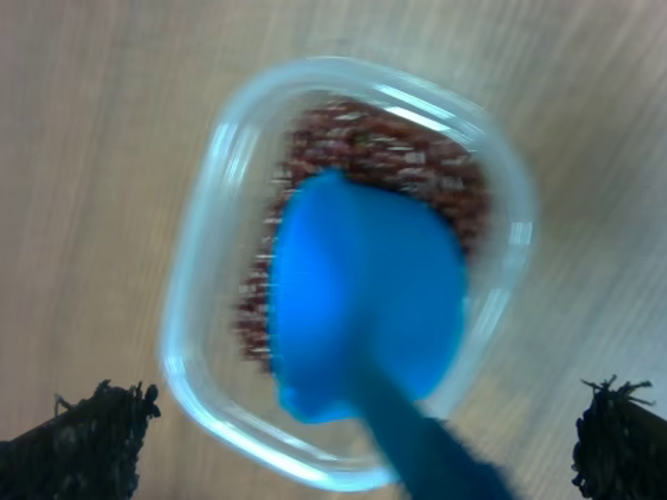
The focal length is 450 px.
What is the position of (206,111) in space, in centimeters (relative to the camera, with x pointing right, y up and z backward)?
(-6.7, 7.3, -24.4)

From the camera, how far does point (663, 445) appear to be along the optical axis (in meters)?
0.068

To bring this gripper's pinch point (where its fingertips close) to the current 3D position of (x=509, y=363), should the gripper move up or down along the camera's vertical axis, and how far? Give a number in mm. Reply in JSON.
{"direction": "down", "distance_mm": 24}

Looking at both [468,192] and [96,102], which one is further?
[96,102]

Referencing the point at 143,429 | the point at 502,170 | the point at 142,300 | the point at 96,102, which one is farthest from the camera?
the point at 142,300

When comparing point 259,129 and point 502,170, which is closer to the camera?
point 502,170

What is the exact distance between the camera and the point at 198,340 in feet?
0.648

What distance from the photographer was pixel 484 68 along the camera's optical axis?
19.7cm

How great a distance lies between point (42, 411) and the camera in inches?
13.32

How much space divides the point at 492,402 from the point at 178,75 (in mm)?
241

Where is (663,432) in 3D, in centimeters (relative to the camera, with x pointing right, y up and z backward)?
(5.4, -3.0, -6.9)

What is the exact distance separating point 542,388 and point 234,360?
176 mm

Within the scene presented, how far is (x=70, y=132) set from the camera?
27.3 cm

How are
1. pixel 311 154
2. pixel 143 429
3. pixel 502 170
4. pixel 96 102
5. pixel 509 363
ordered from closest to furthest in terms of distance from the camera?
pixel 143 429
pixel 502 170
pixel 311 154
pixel 509 363
pixel 96 102

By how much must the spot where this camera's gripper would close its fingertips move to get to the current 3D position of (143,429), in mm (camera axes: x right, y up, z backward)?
(-49, -5, -7)

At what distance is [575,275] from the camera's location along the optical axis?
0.676 ft

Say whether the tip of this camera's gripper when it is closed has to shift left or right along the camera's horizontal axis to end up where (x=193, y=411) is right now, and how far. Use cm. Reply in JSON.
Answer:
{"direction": "left", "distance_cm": 6.6}

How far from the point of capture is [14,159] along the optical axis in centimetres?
29.0

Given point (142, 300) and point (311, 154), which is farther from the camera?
point (142, 300)

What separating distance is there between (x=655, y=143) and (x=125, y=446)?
0.219m

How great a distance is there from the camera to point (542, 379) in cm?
22.3

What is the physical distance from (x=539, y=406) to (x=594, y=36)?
7.01 inches

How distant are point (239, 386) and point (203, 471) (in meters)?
0.075

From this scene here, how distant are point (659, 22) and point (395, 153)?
0.123 meters

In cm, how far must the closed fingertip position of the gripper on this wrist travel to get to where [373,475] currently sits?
10.4

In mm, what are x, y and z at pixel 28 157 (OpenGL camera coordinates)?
(-185, 56, -287)

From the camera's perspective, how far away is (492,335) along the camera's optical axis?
0.739 ft
